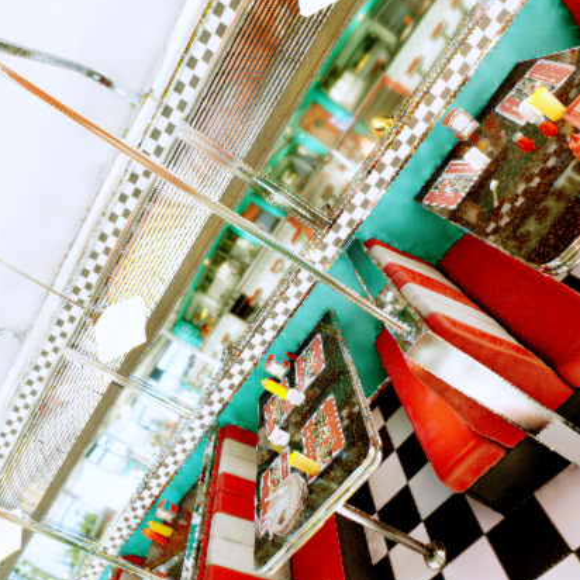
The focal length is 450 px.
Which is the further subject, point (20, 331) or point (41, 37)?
point (20, 331)

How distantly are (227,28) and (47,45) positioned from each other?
113cm

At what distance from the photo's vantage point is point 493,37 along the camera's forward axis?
3.02m

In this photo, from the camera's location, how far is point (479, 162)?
8.67 feet

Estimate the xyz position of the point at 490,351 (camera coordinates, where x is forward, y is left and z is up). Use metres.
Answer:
(1.95, -0.85, -0.27)

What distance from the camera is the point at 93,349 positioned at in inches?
144

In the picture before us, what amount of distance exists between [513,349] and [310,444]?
3.89ft

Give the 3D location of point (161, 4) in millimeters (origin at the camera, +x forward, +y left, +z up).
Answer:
(2762, 764, 1652)

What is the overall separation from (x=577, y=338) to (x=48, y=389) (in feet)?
12.4

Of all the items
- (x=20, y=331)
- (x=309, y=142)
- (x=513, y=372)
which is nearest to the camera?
(x=513, y=372)

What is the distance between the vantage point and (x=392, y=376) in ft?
10.2

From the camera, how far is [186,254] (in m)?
3.37

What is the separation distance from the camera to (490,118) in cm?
294

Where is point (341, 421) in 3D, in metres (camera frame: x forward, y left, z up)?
(2.39, -0.27, -0.72)

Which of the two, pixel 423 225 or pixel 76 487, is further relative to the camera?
pixel 76 487

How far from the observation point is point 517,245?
197 cm

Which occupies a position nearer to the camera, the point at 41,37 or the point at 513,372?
the point at 513,372

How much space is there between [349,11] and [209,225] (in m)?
1.58

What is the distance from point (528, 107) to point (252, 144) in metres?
1.61

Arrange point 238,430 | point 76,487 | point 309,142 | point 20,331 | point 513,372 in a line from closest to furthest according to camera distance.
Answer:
1. point 513,372
2. point 309,142
3. point 20,331
4. point 238,430
5. point 76,487

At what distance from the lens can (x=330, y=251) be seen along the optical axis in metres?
3.43

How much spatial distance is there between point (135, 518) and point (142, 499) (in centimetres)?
28

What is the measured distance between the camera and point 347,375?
8.66 ft
